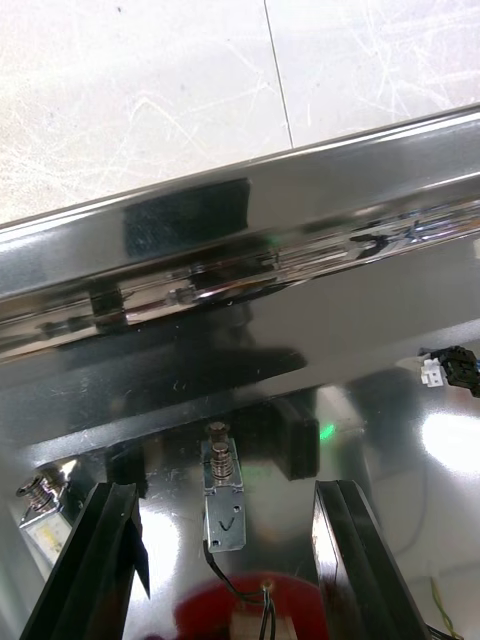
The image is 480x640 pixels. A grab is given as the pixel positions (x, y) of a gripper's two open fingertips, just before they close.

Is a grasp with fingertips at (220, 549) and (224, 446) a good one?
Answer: No

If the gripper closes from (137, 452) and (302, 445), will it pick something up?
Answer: No

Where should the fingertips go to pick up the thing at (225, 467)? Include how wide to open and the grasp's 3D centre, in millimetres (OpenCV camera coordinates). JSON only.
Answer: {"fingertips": [[162, 498], [280, 488]], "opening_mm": 33, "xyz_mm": [-2, 52, 111]}

